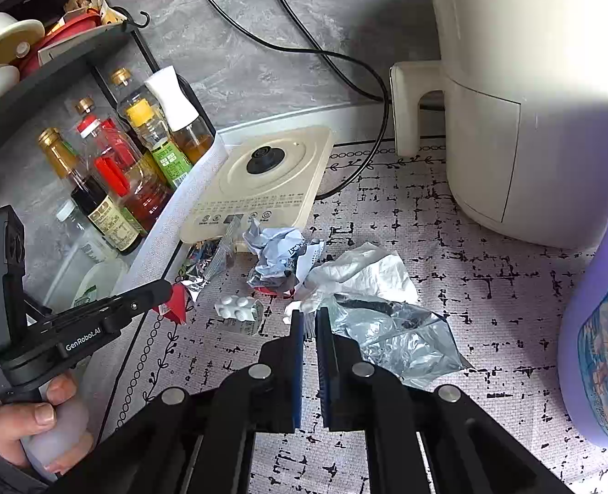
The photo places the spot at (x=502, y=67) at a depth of 111 millimeters.
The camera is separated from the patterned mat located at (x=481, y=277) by 201 millimeters.
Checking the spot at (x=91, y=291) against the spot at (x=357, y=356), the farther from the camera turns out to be the spot at (x=91, y=291).
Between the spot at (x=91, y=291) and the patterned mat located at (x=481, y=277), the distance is 482 millimeters.
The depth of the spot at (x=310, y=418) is 179 millimeters.
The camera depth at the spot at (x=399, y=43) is 275 millimeters.
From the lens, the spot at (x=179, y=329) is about 270 millimeters away.
